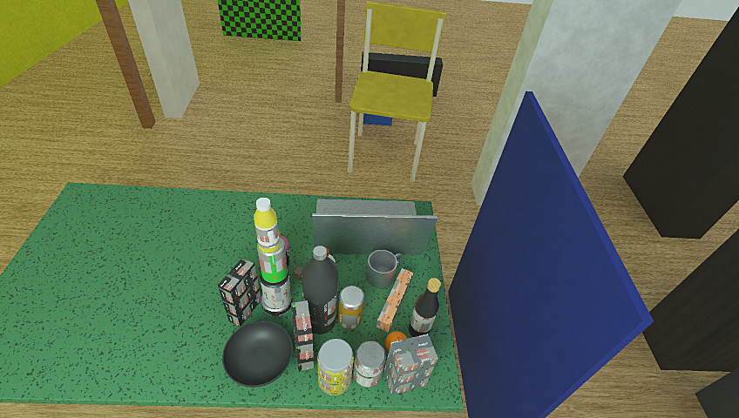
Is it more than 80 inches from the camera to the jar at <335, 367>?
no
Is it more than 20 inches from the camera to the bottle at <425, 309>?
yes
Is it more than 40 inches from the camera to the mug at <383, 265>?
yes
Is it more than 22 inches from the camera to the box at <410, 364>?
yes
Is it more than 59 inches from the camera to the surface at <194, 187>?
yes
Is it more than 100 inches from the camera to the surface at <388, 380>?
no
